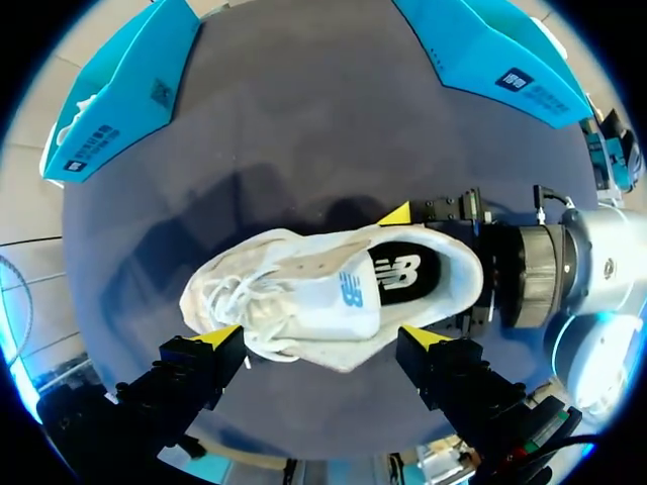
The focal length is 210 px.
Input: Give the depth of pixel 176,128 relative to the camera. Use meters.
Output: Maybe 0.226 meters.
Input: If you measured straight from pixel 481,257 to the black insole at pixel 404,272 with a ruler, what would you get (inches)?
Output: Close to 3.0 inches.
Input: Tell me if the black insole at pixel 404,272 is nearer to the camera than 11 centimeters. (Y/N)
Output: N
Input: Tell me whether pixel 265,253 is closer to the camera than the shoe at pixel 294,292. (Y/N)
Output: N
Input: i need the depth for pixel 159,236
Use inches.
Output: It's roughly 9.5 inches from the lens.
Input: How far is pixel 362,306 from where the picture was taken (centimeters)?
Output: 14.0 centimeters or so.
